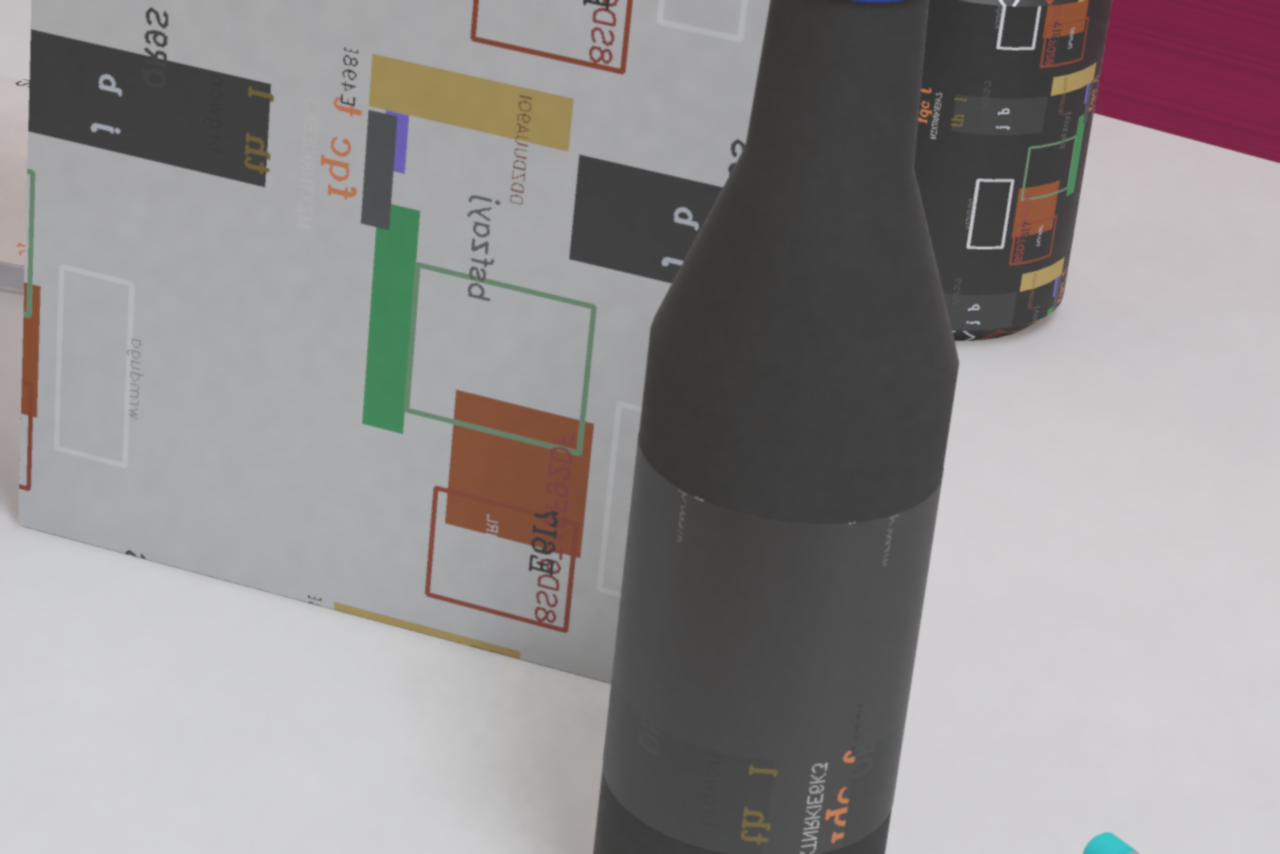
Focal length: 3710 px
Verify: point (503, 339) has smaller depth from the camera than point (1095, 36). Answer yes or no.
Yes.
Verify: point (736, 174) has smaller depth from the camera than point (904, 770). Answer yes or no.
Yes.
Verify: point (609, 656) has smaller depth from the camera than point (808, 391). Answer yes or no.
No.
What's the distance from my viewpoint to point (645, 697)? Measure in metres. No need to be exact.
The camera is 0.73 meters from point (645, 697).
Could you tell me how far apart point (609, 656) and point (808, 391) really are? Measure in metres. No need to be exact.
Somewhere around 0.19 meters.
